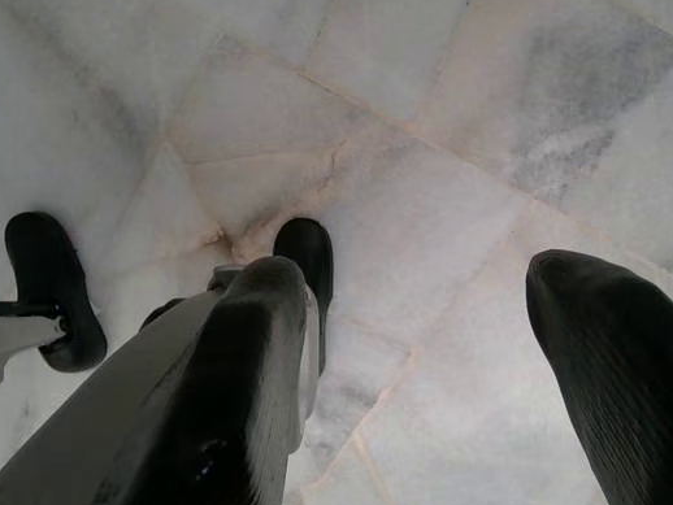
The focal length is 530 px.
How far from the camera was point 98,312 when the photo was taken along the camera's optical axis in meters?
0.659

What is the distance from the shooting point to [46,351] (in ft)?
2.026

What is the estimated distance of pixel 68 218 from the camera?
653mm

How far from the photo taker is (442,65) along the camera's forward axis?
61.2 centimetres

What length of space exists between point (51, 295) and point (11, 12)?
1.130 ft

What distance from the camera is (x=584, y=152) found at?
61.1 centimetres

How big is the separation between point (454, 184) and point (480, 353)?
0.207m

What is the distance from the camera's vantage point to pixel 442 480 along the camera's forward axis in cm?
64.6

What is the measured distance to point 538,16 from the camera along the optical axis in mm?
602

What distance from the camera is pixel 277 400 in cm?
7.4

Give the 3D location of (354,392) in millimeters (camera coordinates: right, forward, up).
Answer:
(22, 646, -171)

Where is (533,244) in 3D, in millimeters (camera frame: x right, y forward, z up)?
(237, 620, 9)

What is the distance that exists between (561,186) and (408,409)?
0.328 metres

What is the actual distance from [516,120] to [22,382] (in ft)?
2.241

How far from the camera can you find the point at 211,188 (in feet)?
2.096

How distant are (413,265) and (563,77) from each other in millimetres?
287

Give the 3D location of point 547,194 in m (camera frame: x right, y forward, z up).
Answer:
(0.254, 0.616, 0.070)

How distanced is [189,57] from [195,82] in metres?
0.030
